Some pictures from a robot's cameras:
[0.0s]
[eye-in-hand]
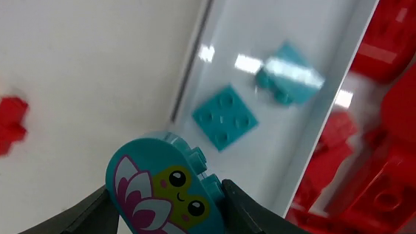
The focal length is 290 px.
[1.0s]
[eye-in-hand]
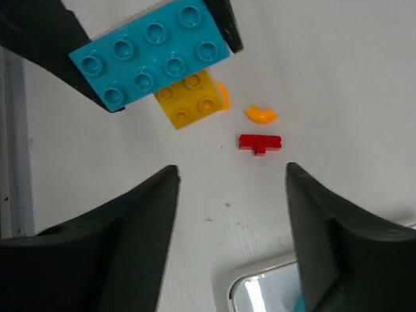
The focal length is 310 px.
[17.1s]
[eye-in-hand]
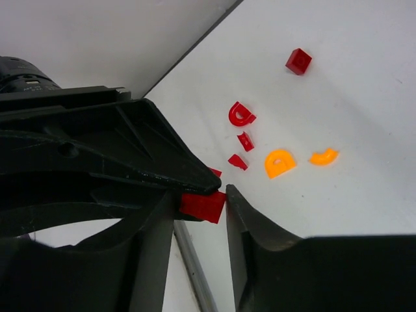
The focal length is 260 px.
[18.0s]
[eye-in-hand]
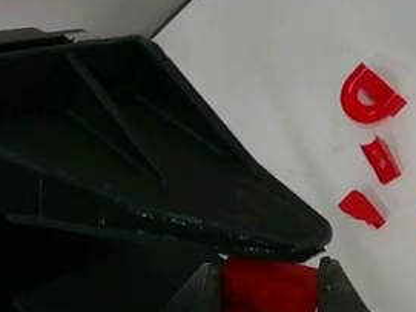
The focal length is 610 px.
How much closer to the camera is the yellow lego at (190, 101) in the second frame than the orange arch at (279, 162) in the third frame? 0.264 metres
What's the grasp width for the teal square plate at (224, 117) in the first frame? 0.030 metres
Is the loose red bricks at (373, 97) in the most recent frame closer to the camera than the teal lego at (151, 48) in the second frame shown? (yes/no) no
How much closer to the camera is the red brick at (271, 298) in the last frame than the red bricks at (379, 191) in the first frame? 0.025 metres
